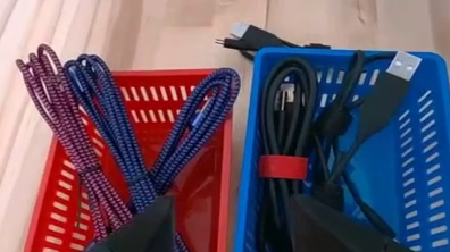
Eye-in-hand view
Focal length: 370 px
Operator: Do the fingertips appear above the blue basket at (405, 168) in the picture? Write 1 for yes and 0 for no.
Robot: 0
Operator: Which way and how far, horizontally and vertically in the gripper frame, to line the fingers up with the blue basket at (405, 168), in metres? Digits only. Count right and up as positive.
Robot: 0.124, -0.039
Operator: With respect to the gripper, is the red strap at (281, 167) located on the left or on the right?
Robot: right
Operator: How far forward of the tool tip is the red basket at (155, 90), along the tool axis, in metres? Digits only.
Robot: 0.156
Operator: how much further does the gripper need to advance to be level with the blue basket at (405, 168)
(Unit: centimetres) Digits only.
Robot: 12.7
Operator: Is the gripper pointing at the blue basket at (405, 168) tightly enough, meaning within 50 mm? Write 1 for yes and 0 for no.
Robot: 0
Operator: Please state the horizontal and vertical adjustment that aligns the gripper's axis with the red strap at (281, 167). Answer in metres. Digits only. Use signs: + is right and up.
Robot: 0.036, -0.027
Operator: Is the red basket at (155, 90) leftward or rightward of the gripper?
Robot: left
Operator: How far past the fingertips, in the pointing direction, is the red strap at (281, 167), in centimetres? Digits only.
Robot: 10.1
